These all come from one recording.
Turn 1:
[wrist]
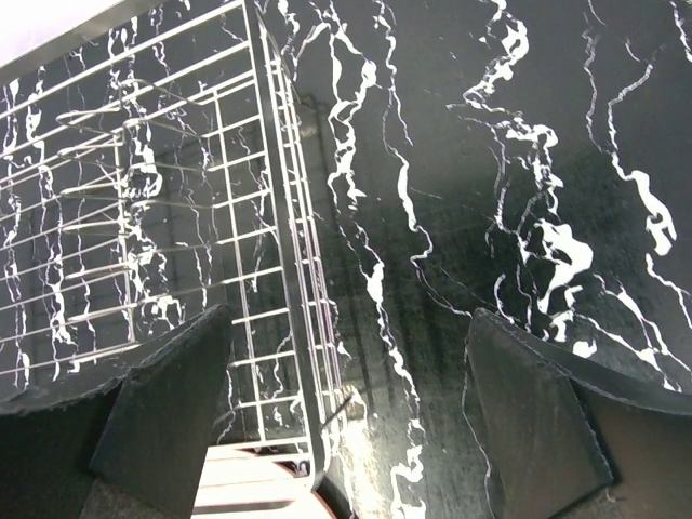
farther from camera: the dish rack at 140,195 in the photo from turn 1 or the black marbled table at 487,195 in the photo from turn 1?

The dish rack.

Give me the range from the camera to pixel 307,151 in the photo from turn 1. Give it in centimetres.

Approx. 33.6 cm.

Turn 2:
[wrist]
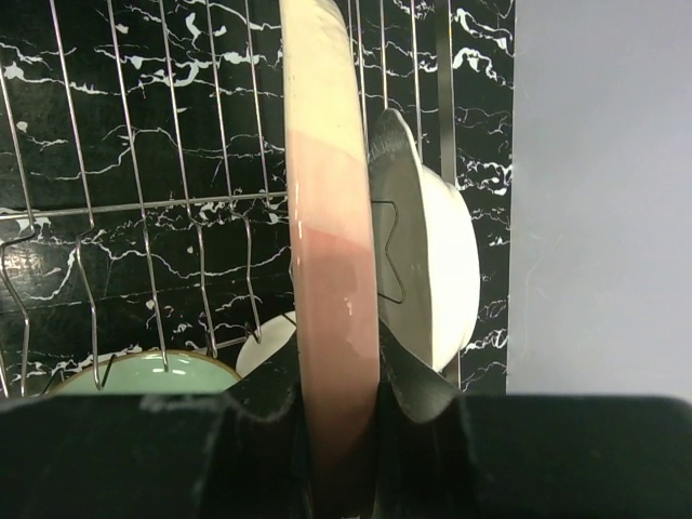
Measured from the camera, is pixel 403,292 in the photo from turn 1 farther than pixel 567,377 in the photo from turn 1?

Yep.

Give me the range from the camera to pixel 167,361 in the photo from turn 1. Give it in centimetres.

Approx. 9.9 cm.

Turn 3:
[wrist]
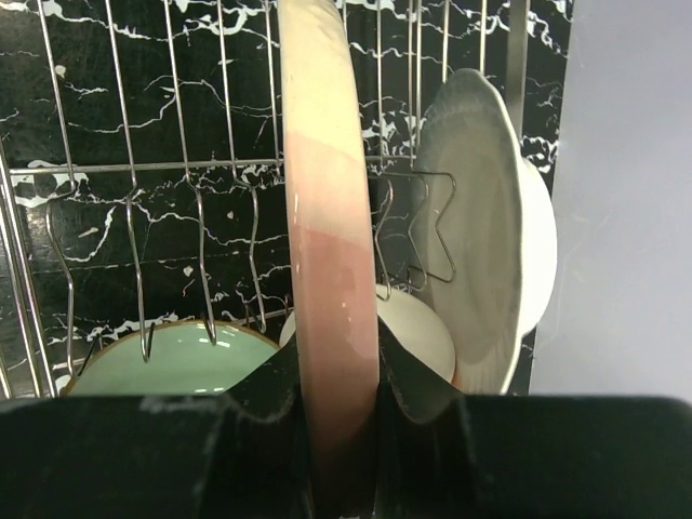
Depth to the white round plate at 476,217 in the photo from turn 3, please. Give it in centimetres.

Approx. 27.4 cm.

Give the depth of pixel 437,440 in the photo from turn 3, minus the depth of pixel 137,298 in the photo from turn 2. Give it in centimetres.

-26.7 cm.

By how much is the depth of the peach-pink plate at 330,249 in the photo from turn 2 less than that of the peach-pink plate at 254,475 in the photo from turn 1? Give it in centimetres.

23.0 cm.

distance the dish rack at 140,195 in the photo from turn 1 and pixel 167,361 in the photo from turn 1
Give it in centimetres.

Approx. 34.2 cm.

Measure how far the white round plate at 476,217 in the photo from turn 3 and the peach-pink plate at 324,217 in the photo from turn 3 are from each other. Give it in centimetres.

Approx. 21.8 cm.

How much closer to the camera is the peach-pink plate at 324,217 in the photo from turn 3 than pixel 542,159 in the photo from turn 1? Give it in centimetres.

20.1 cm.

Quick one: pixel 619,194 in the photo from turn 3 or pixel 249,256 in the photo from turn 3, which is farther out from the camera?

Pixel 619,194 in the photo from turn 3.

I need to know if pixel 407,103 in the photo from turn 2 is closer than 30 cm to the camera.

Nope.

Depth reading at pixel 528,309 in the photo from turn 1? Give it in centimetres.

Approx. 26.8 cm.

